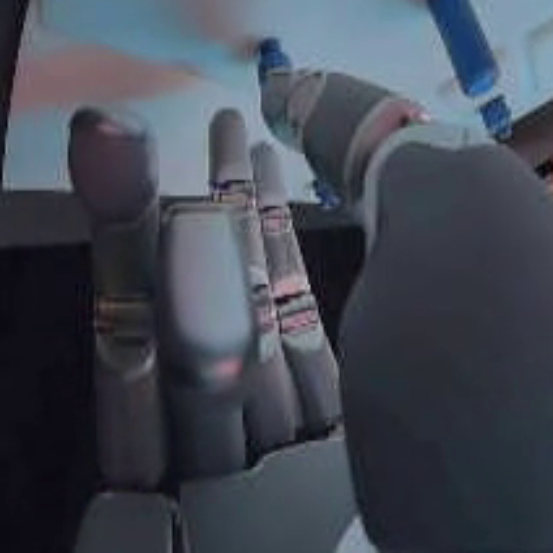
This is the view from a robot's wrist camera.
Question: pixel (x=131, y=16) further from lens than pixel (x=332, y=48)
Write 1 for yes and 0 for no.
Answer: 0

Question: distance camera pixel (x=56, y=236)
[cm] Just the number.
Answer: 24.2

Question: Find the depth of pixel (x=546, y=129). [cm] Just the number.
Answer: 35.9

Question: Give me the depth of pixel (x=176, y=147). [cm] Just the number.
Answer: 17.5

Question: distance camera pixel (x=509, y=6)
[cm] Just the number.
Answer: 13.2

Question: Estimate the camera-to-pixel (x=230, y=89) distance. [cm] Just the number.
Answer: 14.3

